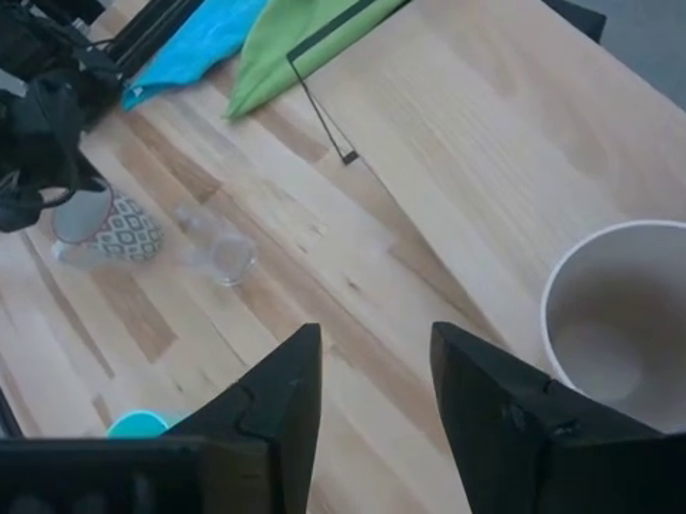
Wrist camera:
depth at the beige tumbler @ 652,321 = 0.24 m
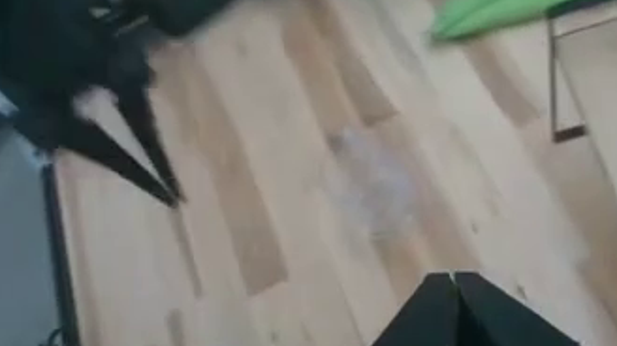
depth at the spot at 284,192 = 0.66 m
